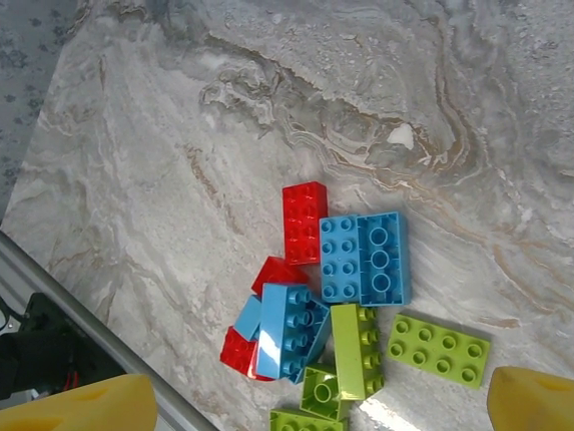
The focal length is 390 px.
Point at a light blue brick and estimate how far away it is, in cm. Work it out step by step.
Pixel: (285, 320)
Edge pixels: (281, 377), (289, 285)
Apparent span = √((289 - 281)² + (377 - 285)²) = 92 px
Real span ≈ 6.2 cm
Depth = focal length · real span / apparent span = 390 · 6.2 / 92 = 26.3 cm
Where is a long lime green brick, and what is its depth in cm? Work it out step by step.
Pixel: (448, 353)
Edge pixels: (390, 336), (484, 366)
Apparent span = √((484 - 390)² + (366 - 336)²) = 99 px
Real span ≈ 6.3 cm
Depth = focal length · real span / apparent span = 390 · 6.3 / 99 = 24.8 cm
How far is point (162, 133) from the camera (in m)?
0.424
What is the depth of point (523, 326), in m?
0.245
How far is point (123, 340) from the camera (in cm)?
41.8
